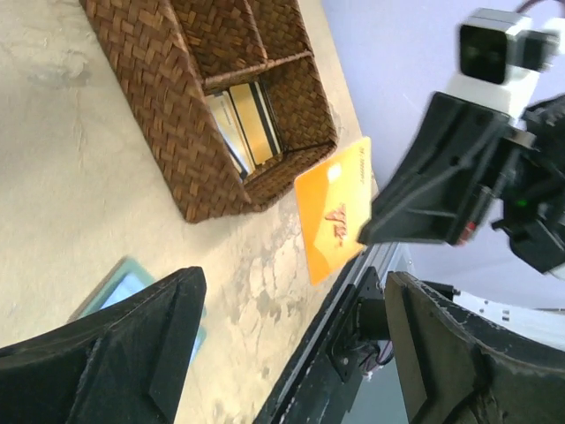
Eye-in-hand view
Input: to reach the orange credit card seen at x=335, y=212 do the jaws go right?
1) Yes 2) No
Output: 1
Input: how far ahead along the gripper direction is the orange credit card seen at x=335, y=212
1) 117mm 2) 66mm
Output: 2
